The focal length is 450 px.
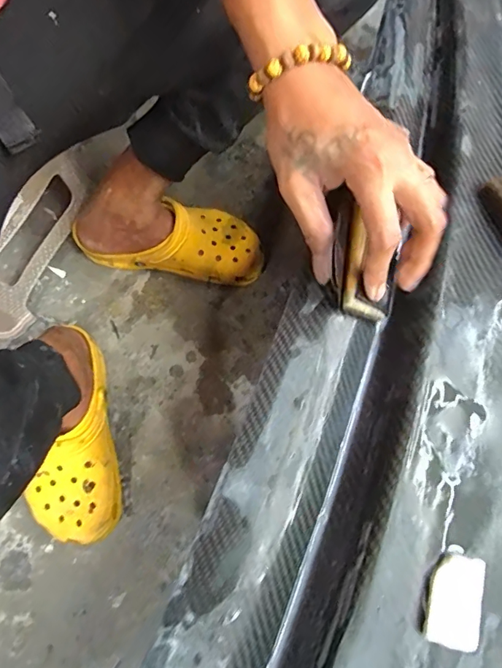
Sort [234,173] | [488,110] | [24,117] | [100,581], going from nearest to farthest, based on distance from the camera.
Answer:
1. [24,117]
2. [488,110]
3. [100,581]
4. [234,173]

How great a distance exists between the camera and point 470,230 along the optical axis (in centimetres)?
33.0

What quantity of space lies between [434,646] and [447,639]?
11mm

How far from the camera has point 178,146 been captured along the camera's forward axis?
1.691 ft

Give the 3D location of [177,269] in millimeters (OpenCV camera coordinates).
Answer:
(-102, -89, 623)

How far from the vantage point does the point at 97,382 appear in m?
0.558

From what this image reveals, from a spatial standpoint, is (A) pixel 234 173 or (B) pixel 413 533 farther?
(A) pixel 234 173

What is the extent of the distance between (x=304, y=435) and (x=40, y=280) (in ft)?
1.671

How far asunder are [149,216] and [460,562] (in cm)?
47.7

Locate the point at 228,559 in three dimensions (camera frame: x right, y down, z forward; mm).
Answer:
(-14, 138, 273)

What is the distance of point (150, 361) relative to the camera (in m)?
0.617

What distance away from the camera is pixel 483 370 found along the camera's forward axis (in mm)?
298

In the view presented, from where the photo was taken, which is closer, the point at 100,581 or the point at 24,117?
the point at 24,117

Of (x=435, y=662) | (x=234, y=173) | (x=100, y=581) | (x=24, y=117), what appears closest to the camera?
(x=435, y=662)

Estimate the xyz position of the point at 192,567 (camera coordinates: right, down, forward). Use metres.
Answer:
(-0.036, 0.143, 0.274)

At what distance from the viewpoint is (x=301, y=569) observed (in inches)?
11.24

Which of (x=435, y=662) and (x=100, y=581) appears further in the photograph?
(x=100, y=581)

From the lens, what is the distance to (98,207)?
55.8cm

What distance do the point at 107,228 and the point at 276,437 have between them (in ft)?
1.295

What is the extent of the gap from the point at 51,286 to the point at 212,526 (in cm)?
49.1

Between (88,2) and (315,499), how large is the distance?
450 mm

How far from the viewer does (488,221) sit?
0.332m

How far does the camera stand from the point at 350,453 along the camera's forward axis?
307 mm
